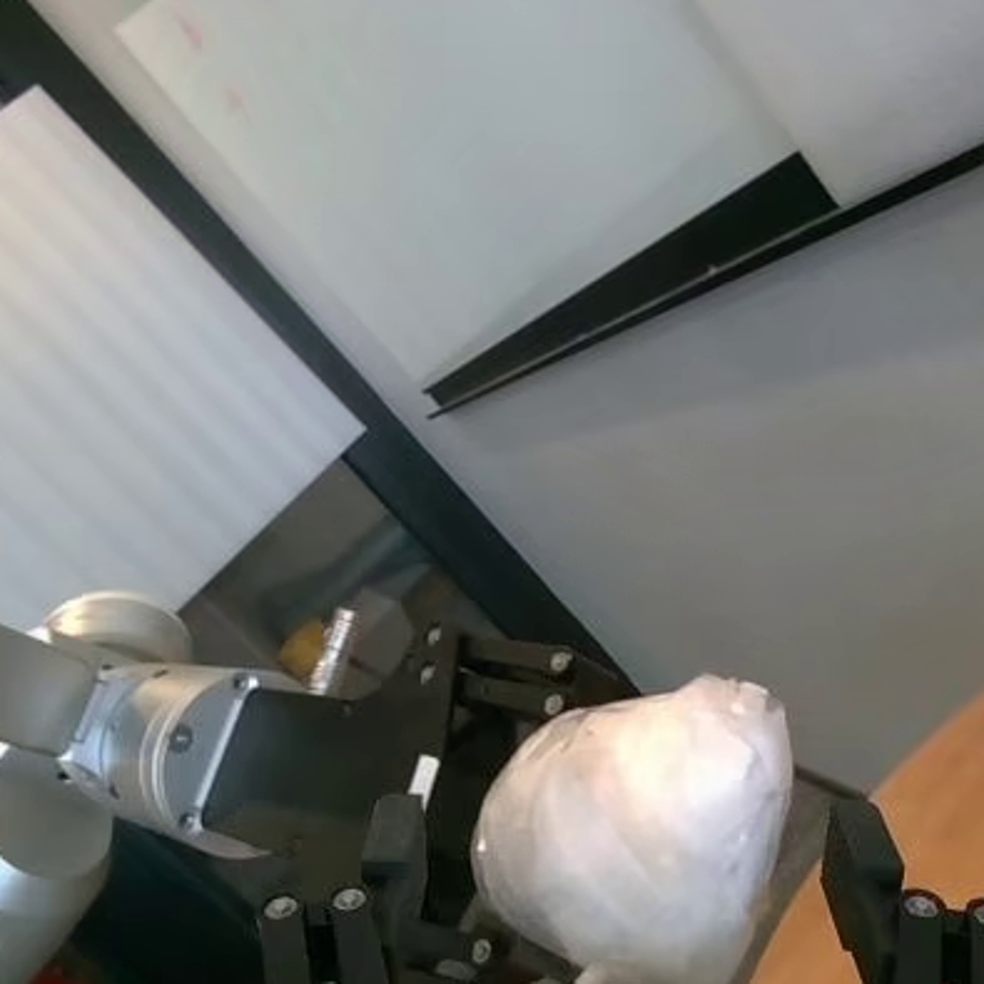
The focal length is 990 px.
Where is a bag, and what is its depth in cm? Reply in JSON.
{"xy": [636, 835], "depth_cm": 14.2}
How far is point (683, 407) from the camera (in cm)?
112.0
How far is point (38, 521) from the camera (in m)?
1.968
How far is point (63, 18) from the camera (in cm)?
186.3
